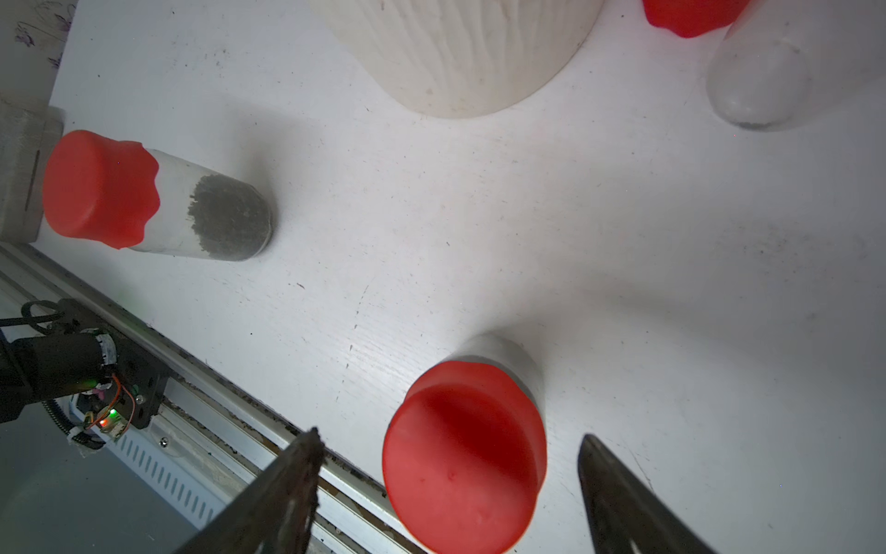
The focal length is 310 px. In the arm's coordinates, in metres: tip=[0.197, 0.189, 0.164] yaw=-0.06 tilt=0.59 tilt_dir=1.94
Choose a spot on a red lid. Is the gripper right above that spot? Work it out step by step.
Red lid: pixel (99, 191)
Where the gripper would land: (457, 435)
Error right in the picture ~ -0.229 m
Error up in the picture ~ 0.103 m
Picture right, in the arm's axes = (cos(yaw), sin(yaw)) = (cos(-0.06), sin(-0.06)) = (0.998, -0.060)
Picture up, in the arm's axes = (-sin(yaw), cos(yaw)) = (0.060, 0.998)
Move = error right * picture right + error up * picture up = -0.229 * (0.998, -0.060) + 0.103 * (0.060, 0.998) = (-0.222, 0.117) m
New position = tip + move = (0.197, 0.189) + (-0.222, 0.117) = (-0.025, 0.306) m
Length of the move = sqrt((-0.222)**2 + 0.117**2) = 0.251 m
Lined up (within 0.02 m)? 0.251 >= 0.02, so no
